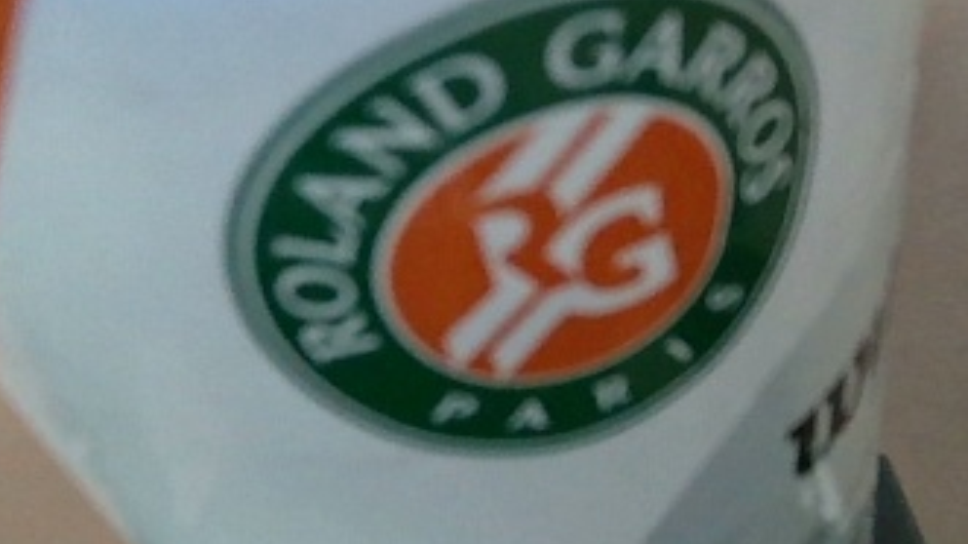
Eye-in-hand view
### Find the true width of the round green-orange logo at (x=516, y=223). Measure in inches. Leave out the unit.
1.4

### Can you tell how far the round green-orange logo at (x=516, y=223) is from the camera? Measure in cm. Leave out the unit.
6.3

